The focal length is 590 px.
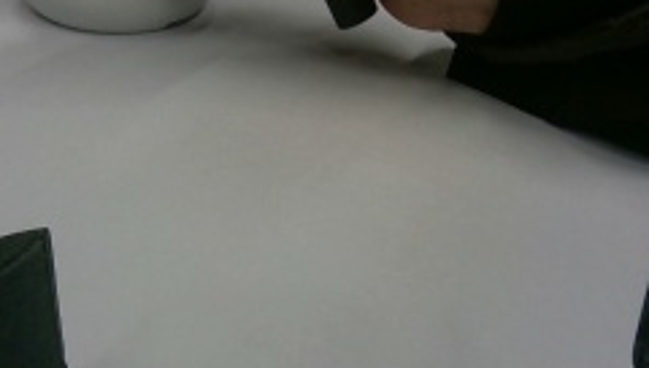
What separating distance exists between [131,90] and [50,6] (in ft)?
0.281

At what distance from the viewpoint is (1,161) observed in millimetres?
239

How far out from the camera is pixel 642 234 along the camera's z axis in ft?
0.832

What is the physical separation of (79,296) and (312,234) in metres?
0.088

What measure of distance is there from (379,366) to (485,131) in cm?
16.0

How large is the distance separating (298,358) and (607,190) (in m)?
0.174

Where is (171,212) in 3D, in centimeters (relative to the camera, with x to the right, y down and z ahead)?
(-6.0, 1.1, 22.7)

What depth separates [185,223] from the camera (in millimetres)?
224

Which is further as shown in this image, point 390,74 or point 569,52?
point 390,74

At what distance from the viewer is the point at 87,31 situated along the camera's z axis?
0.337 meters

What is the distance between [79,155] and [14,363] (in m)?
0.188

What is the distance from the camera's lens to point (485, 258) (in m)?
0.230

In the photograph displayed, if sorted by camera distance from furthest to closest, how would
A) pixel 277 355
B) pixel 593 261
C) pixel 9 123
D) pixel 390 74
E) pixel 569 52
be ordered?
pixel 390 74, pixel 569 52, pixel 9 123, pixel 593 261, pixel 277 355

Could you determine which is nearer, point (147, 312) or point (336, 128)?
point (147, 312)

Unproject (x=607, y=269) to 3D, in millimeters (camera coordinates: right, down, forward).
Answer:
(110, 34, 234)

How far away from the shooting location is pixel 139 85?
299 mm

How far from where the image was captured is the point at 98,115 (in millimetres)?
274

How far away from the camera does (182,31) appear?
35.3cm

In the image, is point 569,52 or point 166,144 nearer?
point 166,144

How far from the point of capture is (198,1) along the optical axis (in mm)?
361

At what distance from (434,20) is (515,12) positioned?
39 mm

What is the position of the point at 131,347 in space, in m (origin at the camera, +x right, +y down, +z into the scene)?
(-0.060, 0.051, 0.177)

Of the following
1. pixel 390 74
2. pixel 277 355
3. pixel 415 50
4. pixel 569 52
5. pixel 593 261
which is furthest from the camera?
pixel 415 50
